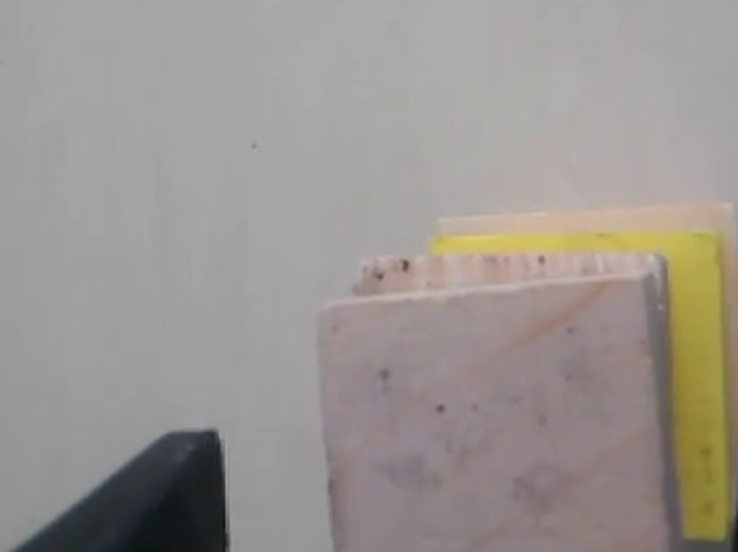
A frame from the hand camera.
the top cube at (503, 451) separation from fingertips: 0.7 cm
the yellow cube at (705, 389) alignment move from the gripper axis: 4.3 cm to the right / 2.6 cm down
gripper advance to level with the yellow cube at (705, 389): 7.6 cm
